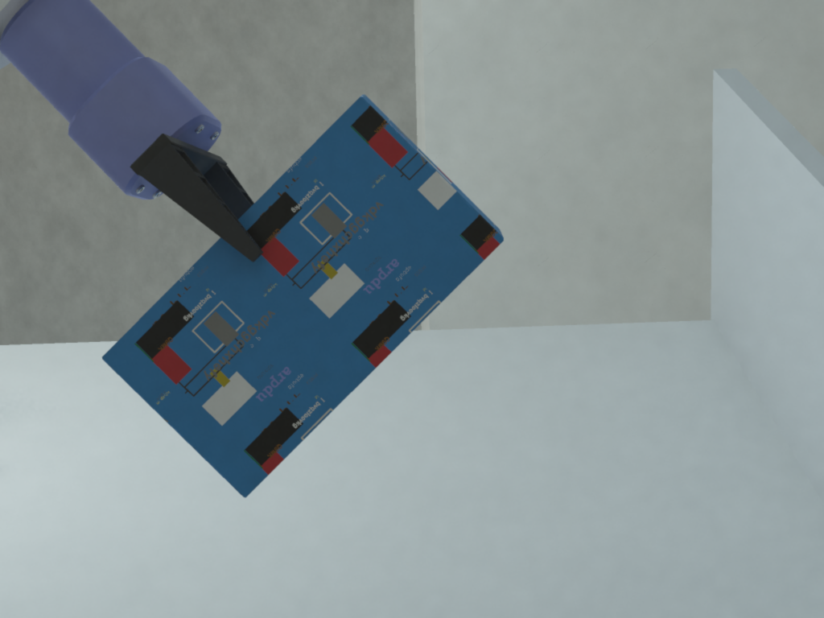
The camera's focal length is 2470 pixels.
The extra depth of the spot at pixel <175, 443> over the box seen at <305, 297> is 0.8 m.
The picture puts the spot at pixel <187, 422> at a depth of 1.1 m.
From where the picture was taken, the spot at pixel <749, 422> is about 1.9 m away.
The spot at pixel <211, 438> is at a depth of 1.2 m.
Relative to the camera, the spot at pixel <170, 298> sits at a depth of 1.1 m.
Measured from the camera, the spot at pixel <381, 379> is 2.0 m away.
The vector from the spot at pixel <170, 298> to the spot at pixel <742, 217> has a length of 1.0 m.
From the viewpoint of this photo, the spot at pixel <742, 217> is 2.0 m away.
